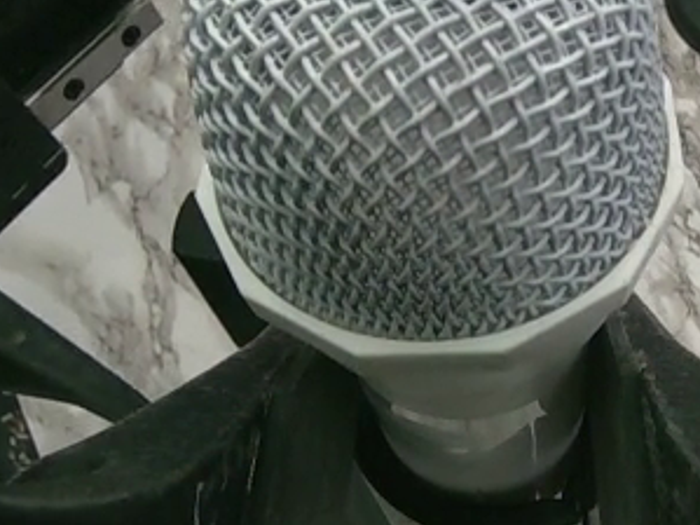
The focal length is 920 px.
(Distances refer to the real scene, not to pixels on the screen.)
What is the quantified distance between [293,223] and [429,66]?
0.020 m

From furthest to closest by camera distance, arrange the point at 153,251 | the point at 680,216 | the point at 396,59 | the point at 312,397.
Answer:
1. the point at 153,251
2. the point at 680,216
3. the point at 312,397
4. the point at 396,59

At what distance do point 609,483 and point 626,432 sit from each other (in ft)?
0.049

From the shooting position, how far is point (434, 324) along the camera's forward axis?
0.086m

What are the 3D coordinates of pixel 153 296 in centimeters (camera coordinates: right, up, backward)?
(-10.4, -1.7, -52.7)

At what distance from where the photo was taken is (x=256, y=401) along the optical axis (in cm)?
9.6

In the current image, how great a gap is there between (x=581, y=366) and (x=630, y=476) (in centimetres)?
3.4

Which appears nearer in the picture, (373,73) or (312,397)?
(373,73)

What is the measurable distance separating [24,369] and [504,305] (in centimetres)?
12.3

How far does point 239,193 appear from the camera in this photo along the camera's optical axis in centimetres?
8.5

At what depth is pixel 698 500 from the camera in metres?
0.060

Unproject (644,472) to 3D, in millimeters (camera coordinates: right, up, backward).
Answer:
(26, -18, -79)

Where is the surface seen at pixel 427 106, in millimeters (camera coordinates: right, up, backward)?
(6, 12, -71)

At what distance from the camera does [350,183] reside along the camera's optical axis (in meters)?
0.076

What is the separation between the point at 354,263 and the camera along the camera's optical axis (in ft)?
0.270

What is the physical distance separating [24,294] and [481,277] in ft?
1.614

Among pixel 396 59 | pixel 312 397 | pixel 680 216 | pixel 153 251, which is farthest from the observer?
pixel 153 251

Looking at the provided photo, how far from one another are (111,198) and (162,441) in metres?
0.481

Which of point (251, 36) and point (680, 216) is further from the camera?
point (680, 216)

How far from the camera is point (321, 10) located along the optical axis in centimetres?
7.3

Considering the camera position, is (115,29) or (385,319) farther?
(115,29)

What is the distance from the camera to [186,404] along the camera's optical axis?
0.098m

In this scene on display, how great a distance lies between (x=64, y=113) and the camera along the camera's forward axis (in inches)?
9.59
